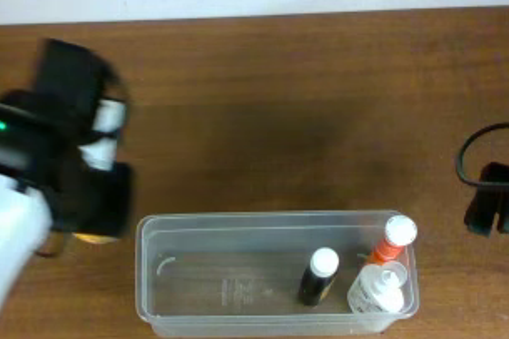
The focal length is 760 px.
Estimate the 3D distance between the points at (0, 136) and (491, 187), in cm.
45.0
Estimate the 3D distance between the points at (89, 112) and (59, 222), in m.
0.131
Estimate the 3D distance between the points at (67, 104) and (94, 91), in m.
0.034
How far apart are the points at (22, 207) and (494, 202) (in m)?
0.444
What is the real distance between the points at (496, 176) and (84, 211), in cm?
38.0
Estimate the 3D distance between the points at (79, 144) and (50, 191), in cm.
4.9
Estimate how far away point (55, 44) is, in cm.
57.2
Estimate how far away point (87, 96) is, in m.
0.588
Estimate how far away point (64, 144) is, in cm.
51.3
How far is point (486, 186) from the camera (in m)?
0.705
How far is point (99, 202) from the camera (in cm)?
66.6
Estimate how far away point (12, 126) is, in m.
0.509
